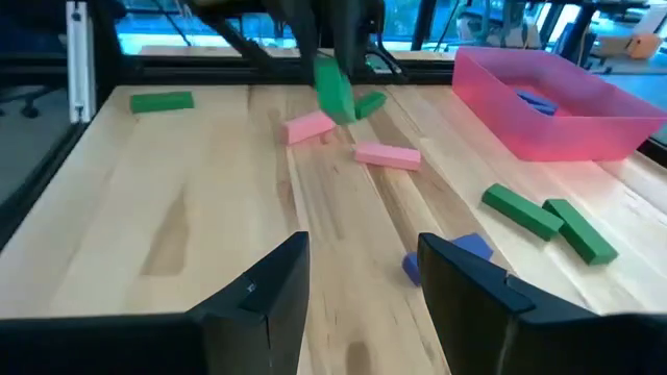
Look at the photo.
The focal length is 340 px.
(1) True or false: from the camera, it is false that the pink block @ [378, 154] is left of the green block @ [536, 219]?
Solution: false
(2) If a person has spotted the green block @ [536, 219], is looking leftward in the picture the right advice for finding the pink block @ [378, 154]?
Solution: yes
(3) A scan reads the image's pixels row by row starting from the bottom. Which does it reach first, the green block @ [536, 219] or the pink block @ [378, 154]?
Solution: the green block
